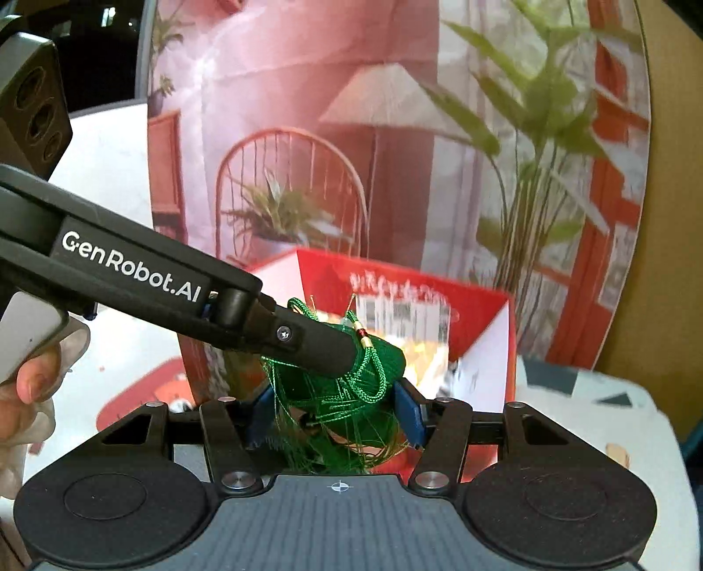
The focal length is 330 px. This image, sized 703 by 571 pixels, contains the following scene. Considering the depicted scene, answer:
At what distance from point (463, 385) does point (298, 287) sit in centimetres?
27.7

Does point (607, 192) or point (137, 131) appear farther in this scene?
point (137, 131)

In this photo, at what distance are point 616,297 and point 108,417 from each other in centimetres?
81.3

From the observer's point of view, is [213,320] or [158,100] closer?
[213,320]

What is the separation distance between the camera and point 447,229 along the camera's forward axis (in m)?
0.562

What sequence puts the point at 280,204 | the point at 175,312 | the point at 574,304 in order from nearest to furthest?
the point at 175,312 < the point at 574,304 < the point at 280,204

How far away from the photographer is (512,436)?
2.70 inches

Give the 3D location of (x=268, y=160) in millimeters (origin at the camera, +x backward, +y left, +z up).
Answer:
(-666, 156, 322)

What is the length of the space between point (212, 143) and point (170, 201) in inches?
10.39

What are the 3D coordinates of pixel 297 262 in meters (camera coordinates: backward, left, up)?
(-0.485, 0.062, 0.063)

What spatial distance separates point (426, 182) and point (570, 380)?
420mm

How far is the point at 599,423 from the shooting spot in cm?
32.1

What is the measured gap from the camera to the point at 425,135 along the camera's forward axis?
508 mm

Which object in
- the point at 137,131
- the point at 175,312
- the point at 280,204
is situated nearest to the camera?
the point at 175,312

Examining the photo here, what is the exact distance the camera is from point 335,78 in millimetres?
525

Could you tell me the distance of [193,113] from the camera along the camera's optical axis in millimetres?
703

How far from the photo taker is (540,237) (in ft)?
1.582

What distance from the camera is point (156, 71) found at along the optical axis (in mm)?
702

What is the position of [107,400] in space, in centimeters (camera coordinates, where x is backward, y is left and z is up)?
(-33.7, 30.0, -12.4)

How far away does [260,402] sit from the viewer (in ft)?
0.347

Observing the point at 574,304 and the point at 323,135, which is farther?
the point at 323,135

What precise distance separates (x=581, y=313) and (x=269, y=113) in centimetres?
75.2

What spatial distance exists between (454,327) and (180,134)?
0.853 meters
